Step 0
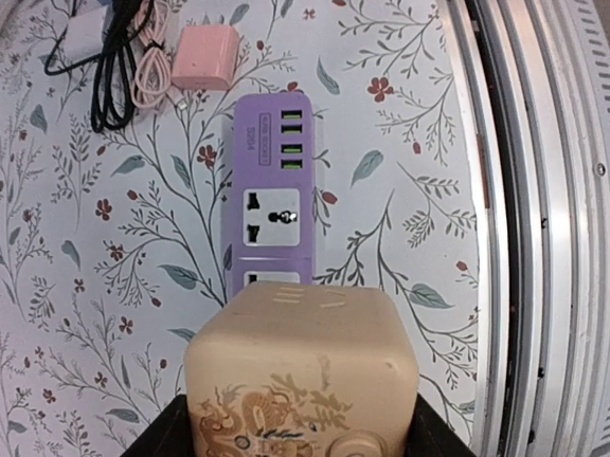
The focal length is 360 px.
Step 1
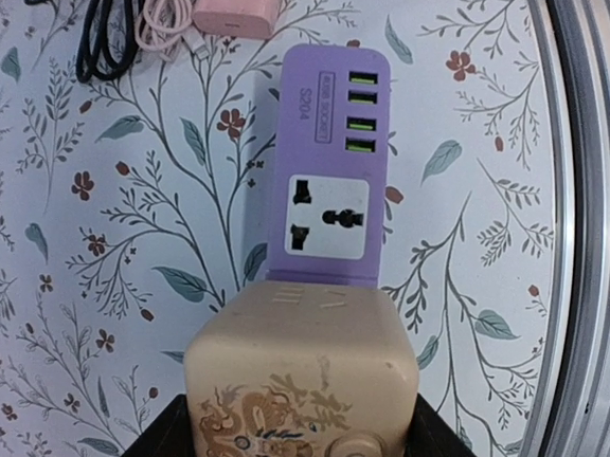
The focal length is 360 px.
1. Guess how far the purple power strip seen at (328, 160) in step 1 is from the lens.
15.1 centimetres
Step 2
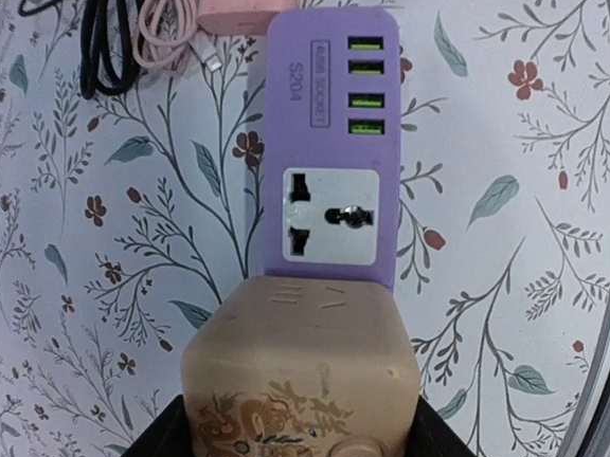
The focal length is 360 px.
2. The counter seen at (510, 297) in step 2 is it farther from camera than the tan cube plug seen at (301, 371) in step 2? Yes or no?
yes
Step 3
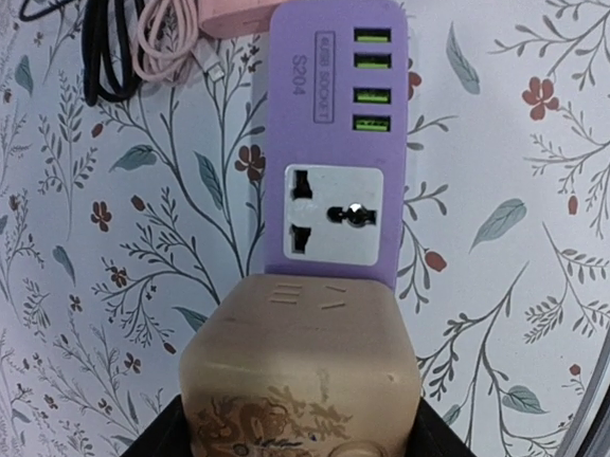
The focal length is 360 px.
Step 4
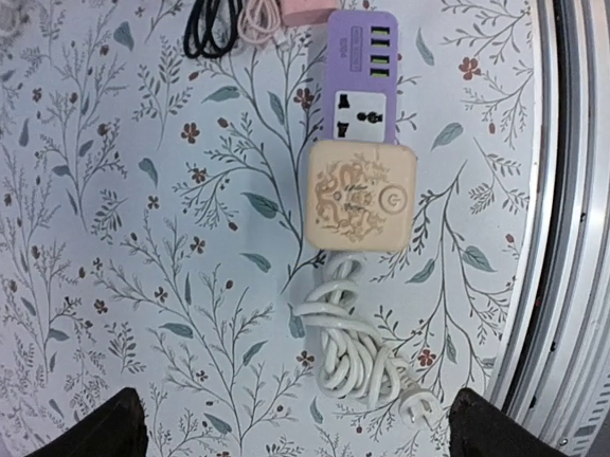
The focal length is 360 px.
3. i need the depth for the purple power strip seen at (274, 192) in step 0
21.4 centimetres
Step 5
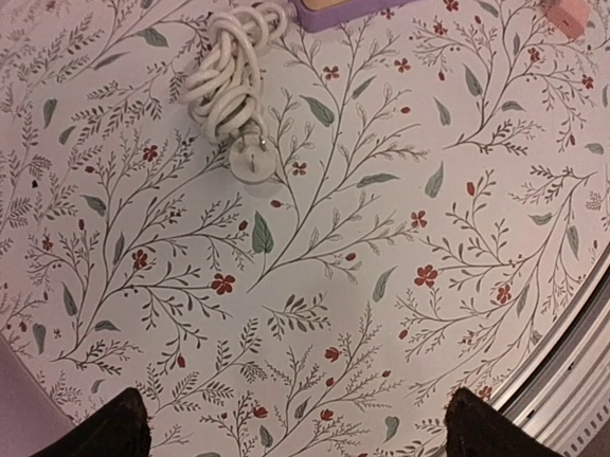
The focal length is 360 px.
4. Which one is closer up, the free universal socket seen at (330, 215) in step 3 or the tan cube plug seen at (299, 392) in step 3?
the tan cube plug
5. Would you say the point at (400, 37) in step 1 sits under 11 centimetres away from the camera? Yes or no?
no
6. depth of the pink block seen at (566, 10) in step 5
25.3 centimetres
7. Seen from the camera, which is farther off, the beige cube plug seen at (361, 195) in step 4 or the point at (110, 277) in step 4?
the point at (110, 277) in step 4
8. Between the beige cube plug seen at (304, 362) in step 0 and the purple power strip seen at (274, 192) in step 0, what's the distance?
15.0 centimetres
